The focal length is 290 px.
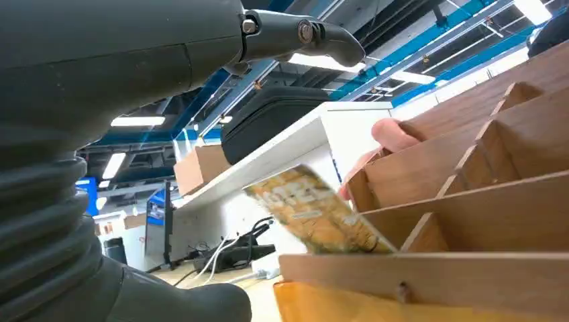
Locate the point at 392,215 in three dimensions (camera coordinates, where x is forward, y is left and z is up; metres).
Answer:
(0.143, -0.050, -0.025)

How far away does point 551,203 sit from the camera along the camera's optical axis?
95 millimetres

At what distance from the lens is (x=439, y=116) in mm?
234

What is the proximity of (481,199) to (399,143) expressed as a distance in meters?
0.139

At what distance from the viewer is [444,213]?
123 millimetres

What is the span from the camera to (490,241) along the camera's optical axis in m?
0.112

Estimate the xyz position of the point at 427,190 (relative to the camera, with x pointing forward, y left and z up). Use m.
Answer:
(0.202, -0.095, -0.017)

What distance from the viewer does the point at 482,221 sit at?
0.112 metres

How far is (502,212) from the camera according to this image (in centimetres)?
10.6

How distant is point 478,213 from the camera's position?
0.369 feet

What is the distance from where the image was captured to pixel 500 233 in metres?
0.108

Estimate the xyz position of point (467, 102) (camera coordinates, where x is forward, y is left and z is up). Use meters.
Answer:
(0.216, -0.132, 0.048)

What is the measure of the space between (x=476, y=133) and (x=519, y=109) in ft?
0.083

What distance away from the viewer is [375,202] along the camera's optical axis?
0.234m
